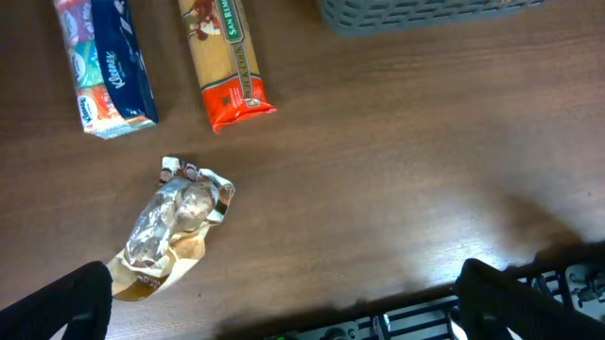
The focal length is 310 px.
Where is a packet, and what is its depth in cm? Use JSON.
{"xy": [215, 22], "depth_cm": 40.4}
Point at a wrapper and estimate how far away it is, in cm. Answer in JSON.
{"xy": [185, 209], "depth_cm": 36.3}
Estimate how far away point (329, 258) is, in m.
0.425
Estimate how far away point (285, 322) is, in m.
0.413
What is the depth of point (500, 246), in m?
0.448
